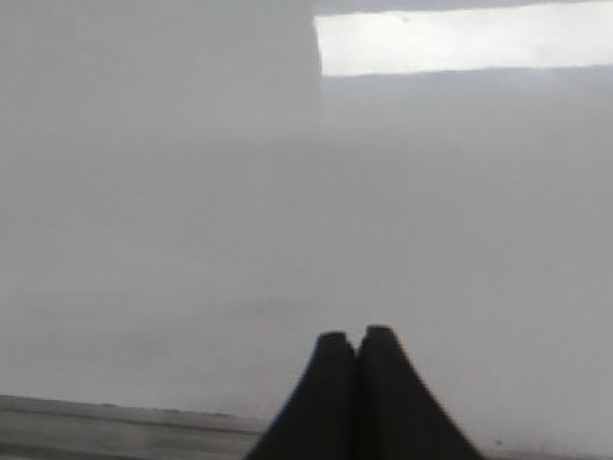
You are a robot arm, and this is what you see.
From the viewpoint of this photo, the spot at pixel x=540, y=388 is 0.221 m away.
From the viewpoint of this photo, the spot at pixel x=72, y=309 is 0.236 m away.
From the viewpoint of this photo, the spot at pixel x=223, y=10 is 0.226 m away.
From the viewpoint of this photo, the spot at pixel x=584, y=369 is 0.216 m away.
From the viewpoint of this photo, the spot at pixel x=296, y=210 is 0.226 m away.
